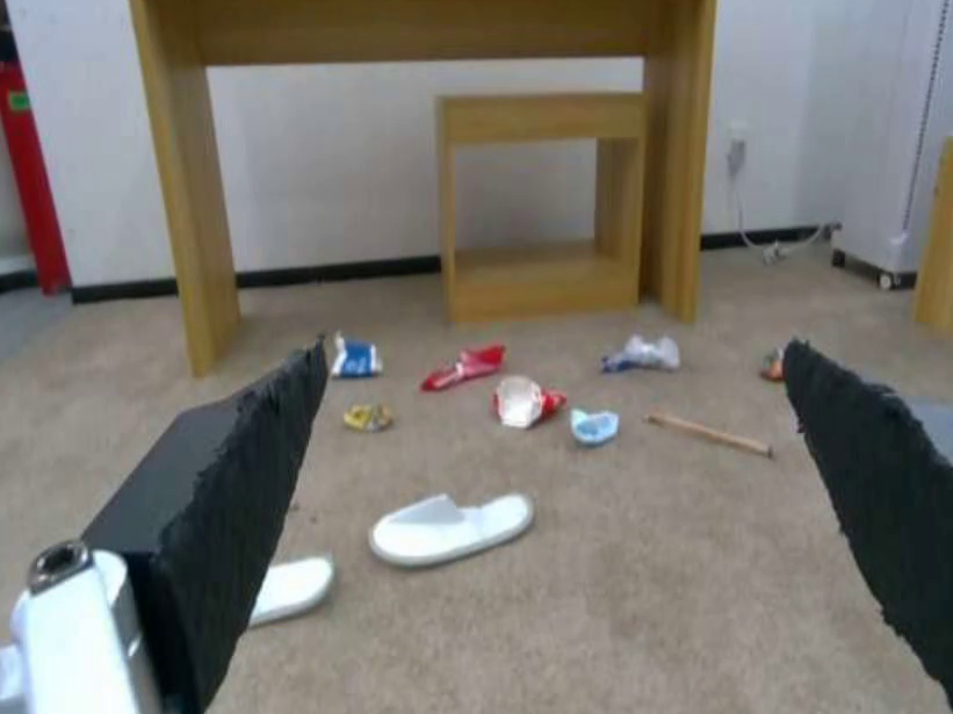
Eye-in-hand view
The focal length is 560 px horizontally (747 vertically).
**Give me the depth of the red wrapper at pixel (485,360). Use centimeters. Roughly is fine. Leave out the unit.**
137

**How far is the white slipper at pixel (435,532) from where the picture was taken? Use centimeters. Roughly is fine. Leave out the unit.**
87

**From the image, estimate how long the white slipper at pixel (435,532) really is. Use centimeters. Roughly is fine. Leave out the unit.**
26

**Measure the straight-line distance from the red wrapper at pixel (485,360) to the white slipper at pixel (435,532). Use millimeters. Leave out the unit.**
544

